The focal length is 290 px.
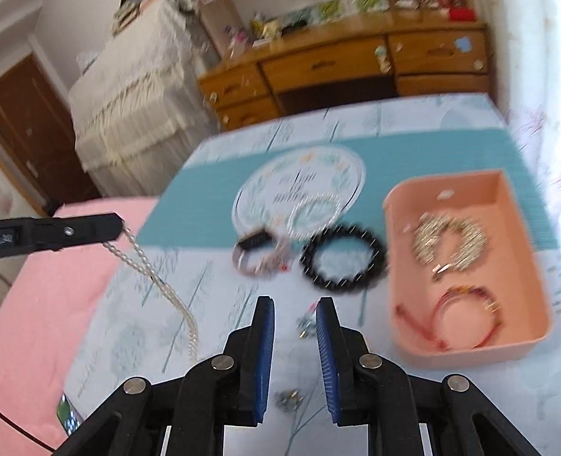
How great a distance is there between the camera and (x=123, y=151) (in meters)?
1.634

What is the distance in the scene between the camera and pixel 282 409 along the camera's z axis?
8.52 inches

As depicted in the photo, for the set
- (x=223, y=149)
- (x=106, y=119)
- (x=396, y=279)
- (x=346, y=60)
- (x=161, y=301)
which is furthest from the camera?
(x=106, y=119)

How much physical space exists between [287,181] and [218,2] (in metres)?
1.409

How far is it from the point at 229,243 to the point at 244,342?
1.019 feet

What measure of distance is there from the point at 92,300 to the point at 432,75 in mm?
1299

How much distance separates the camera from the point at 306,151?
0.476 metres

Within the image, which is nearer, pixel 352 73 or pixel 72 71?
pixel 352 73

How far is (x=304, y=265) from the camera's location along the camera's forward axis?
30.4 centimetres

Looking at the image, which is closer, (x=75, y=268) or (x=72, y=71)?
(x=75, y=268)

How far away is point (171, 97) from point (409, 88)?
104.5 cm

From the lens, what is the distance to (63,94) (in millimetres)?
2341

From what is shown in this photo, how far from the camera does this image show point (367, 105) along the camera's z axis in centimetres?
51.5

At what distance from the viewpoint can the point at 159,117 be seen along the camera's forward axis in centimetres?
130.2

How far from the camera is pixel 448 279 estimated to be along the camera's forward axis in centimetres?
23.2

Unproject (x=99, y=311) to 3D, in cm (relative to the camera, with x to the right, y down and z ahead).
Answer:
(-31.8, 14.3, 41.9)

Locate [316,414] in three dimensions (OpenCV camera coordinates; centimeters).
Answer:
(2.8, 15.4, 20.2)
